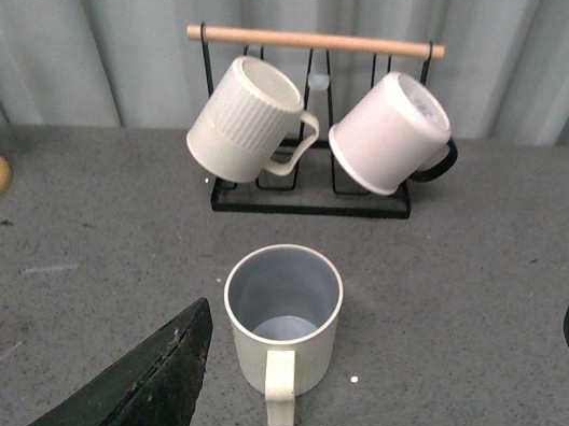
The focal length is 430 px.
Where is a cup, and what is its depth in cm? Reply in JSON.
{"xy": [283, 289], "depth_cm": 35.9}
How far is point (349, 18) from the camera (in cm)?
55.0
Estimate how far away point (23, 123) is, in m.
0.565
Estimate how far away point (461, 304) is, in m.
0.416
